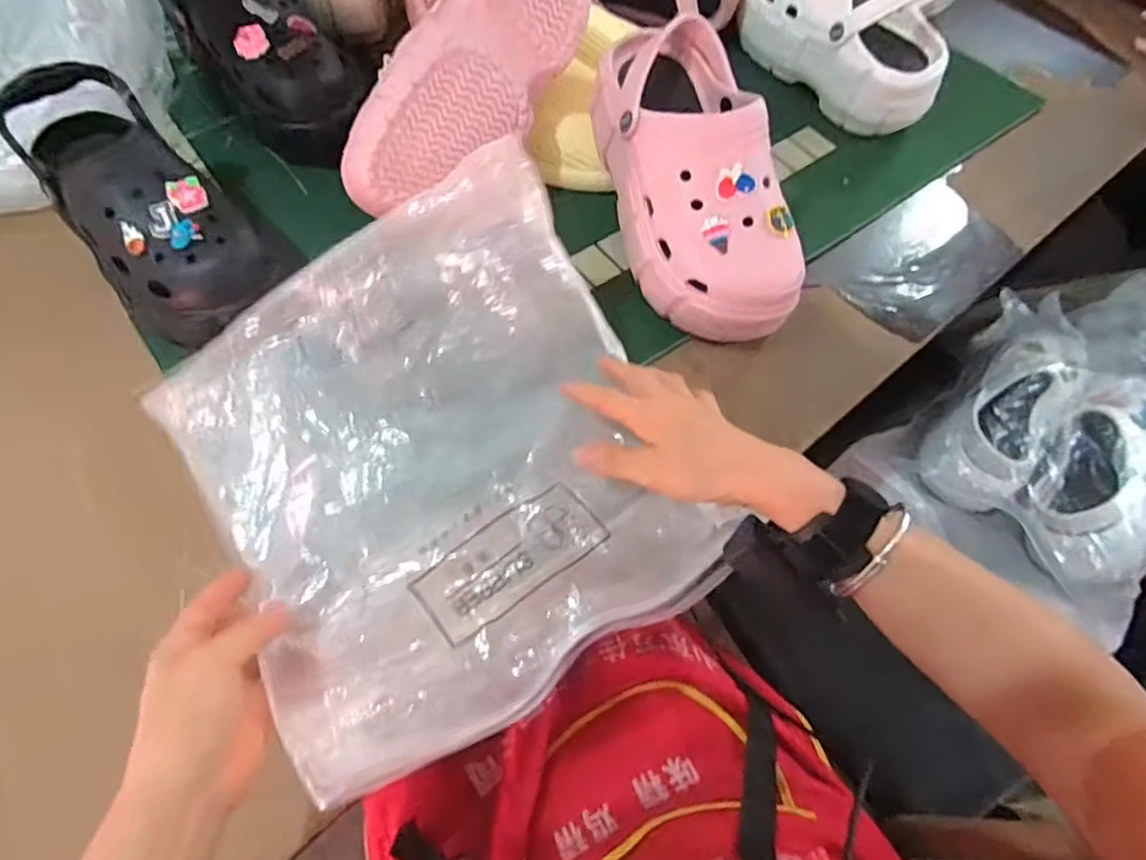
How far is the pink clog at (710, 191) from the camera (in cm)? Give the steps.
Endpoints: (677, 0), (768, 336)
Actual span ≈ 26.8 cm
Span in the image = √((768 - 677)² + (336 - 0)²) = 348 px
Focal length ≈ 630 px
Distance from the camera = focal length · actual span / span in the image = 630 · 26.8 / 348 = 48.5 cm
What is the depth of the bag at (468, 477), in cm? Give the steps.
Endpoints: (297, 777), (743, 511)
Actual span ≈ 32.3 cm
Span in the image = √((743 - 297)² + (777 - 511)²) = 519 px
Distance from the camera = focal length · actual span / span in the image = 630 · 32.3 / 519 = 39.2 cm
